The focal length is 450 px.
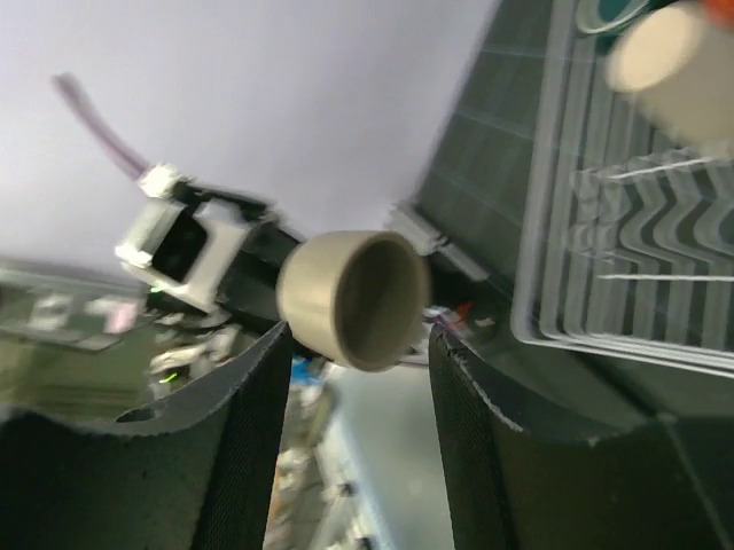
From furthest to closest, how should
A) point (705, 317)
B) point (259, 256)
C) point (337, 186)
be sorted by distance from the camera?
point (337, 186), point (705, 317), point (259, 256)

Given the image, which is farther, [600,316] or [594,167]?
[594,167]

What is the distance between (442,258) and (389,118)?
0.304m

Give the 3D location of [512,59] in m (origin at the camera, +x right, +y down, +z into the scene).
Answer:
(0.220, -0.331, 0.685)

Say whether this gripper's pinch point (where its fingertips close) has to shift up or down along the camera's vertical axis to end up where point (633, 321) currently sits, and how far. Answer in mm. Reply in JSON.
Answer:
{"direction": "down", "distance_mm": 29}

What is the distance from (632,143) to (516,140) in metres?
0.186

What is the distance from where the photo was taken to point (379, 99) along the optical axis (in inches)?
32.62

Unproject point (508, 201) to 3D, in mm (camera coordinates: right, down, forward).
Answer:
(199, -105, 639)

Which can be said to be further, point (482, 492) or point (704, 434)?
point (482, 492)

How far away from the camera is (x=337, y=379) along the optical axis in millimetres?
1033

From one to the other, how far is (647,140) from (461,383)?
49.3 cm

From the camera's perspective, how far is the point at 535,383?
0.540m

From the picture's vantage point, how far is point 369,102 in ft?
2.712

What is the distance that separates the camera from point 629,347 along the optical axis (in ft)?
1.473

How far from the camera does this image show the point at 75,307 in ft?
2.613

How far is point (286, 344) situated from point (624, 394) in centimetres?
43.6

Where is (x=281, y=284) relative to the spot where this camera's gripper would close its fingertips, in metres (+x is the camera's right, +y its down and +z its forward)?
(-0.039, -0.013, 0.067)

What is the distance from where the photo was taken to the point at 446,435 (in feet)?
0.358

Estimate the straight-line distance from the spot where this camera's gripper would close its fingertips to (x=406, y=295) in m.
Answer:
0.093

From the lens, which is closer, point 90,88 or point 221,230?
point 221,230

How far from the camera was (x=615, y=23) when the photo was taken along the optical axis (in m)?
0.409

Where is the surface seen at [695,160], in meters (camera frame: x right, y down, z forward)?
(0.306, -0.106, 0.416)

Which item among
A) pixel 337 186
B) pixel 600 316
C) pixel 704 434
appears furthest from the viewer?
pixel 337 186

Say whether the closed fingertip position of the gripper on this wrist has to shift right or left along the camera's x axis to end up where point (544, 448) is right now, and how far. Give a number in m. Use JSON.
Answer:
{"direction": "right", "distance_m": 0.023}

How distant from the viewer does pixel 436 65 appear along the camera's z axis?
2.735ft

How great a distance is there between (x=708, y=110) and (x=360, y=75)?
1.920ft

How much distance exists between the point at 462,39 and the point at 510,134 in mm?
285
